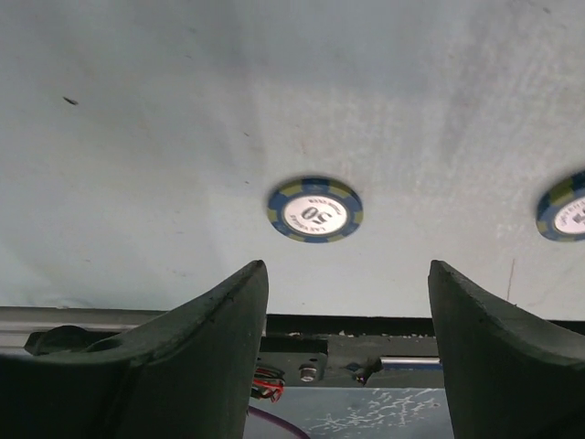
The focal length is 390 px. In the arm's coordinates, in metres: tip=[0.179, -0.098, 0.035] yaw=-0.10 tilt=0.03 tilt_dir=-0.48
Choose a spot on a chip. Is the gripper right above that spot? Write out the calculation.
Chip: pixel (315, 206)
Spot straight below the gripper: (345, 214)
Error right in the picture ≈ -0.013 m
Error up in the picture ≈ 0.006 m
Picture right, in the arm's axes = (cos(yaw), sin(yaw)) = (cos(-0.10), sin(-0.10)) = (0.995, -0.100)
Picture up, in the arm's axes = (-sin(yaw), cos(yaw)) = (0.100, 0.995)
Move = error right * picture right + error up * picture up = -0.013 * (0.995, -0.100) + 0.006 * (0.100, 0.995) = (-0.012, 0.007) m
Goal = tip + move = (0.179, -0.098) + (-0.012, 0.007) = (0.167, -0.091) m
Length of the move = sqrt((-0.012)^2 + 0.007^2) = 0.014 m
Lined up (within 0.02 m)? 0.014 < 0.02, so yes
